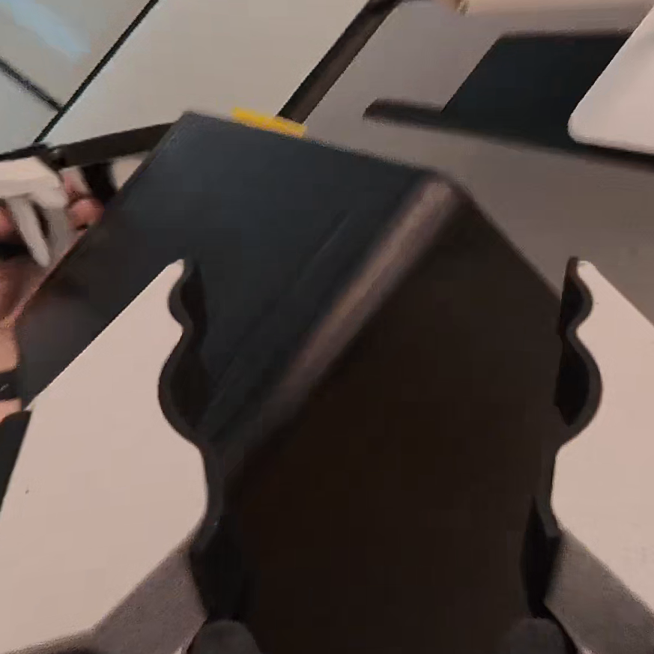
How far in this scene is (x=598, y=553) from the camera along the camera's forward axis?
66mm

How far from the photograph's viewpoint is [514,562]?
0.645ft

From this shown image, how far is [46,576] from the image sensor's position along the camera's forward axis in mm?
71

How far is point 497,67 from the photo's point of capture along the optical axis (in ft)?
1.796

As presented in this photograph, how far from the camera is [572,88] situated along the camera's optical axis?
458mm

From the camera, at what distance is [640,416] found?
8.3 centimetres

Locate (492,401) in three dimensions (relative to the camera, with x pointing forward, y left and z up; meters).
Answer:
(0.170, -0.050, -0.021)

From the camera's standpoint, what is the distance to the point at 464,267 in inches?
5.97

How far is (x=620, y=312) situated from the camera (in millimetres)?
104

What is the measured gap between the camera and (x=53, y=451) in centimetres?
8.6
